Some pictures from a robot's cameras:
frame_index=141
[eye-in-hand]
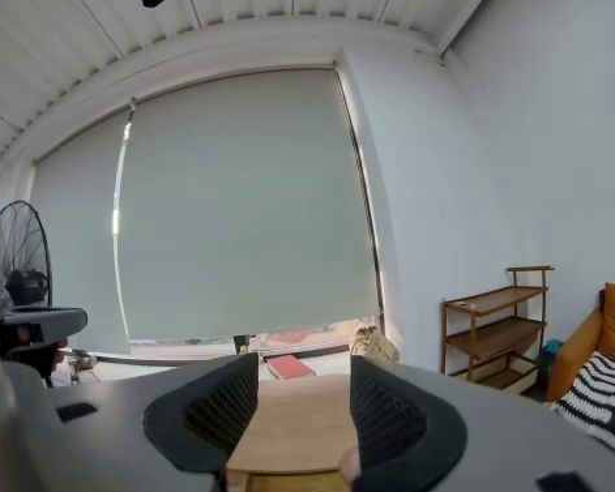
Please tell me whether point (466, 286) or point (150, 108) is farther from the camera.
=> point (150, 108)
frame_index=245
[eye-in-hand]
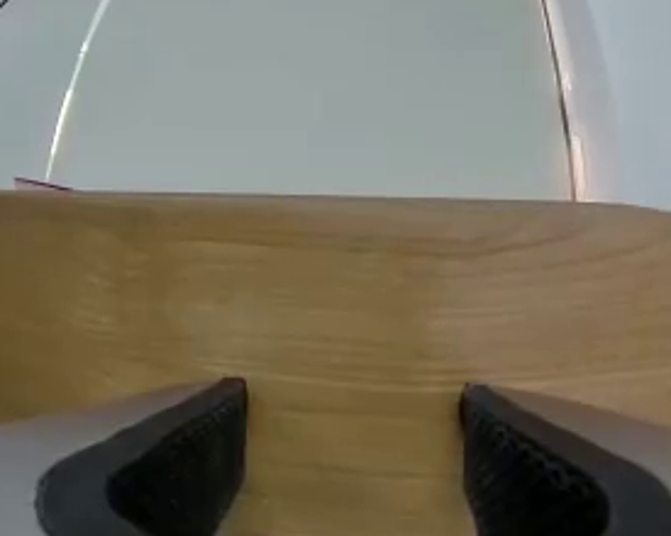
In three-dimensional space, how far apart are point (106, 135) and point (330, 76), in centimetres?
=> 80 cm
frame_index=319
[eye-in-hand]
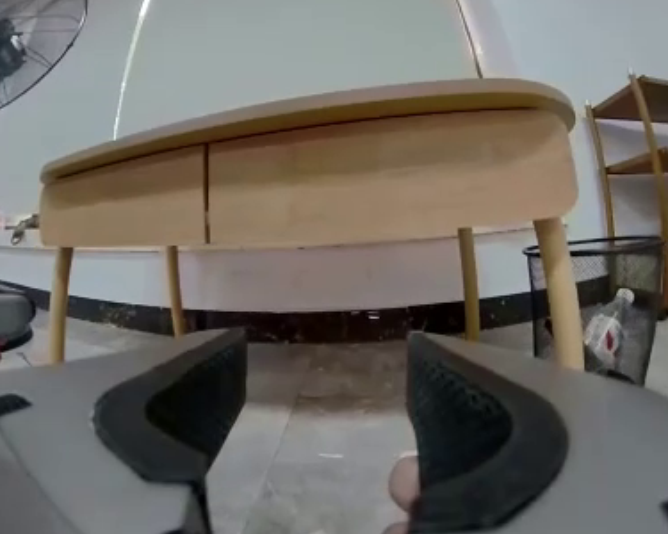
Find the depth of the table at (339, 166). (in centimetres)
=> 25 cm
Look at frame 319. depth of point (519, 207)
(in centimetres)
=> 23 cm
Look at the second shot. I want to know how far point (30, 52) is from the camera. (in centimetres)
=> 119 cm
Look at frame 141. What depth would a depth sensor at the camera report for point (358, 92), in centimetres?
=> 116 cm
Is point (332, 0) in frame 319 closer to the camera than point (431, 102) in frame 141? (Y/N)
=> Y
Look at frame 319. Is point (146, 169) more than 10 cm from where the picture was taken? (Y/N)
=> Y
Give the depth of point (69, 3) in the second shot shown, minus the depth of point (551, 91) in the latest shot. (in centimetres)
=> 101 cm
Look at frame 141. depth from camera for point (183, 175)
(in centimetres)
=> 119 cm
